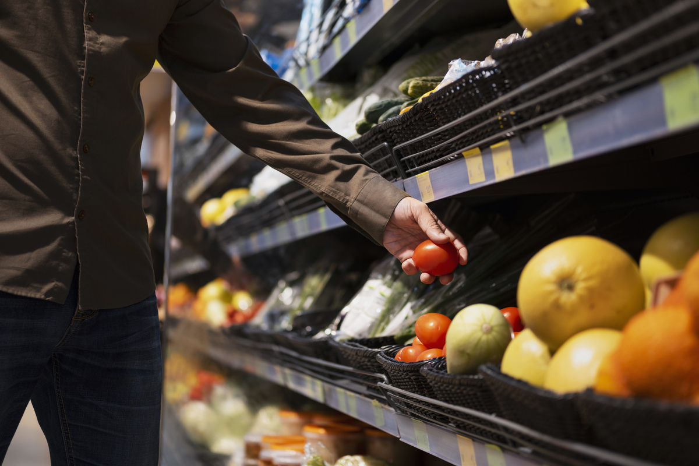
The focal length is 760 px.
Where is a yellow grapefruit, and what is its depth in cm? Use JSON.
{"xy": [579, 289], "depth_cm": 85.8}
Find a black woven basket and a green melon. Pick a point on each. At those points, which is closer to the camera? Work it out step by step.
Black woven basket: pixel (535, 406), depth: about 83.5 cm
Green melon: pixel (476, 338), depth: about 100.0 cm
Depths: 83.5 < 100.0
Answer: black woven basket
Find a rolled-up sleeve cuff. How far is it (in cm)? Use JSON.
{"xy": [375, 206], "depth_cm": 119.1}
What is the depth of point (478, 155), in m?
1.045
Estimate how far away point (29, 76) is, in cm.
110.5
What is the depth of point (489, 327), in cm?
100.9
